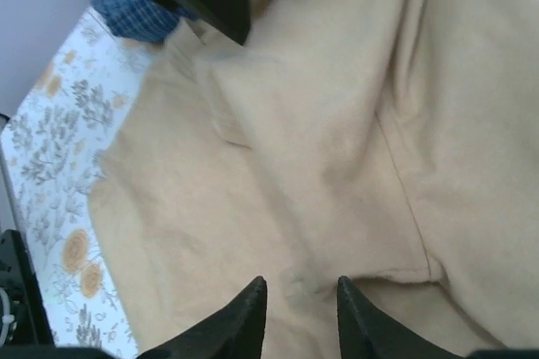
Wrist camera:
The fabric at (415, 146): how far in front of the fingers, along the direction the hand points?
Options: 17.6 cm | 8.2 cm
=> 8.2 cm
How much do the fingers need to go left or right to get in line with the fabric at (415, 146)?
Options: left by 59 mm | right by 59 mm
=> right by 59 mm
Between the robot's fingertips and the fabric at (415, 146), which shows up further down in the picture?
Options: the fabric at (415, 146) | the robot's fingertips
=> the robot's fingertips
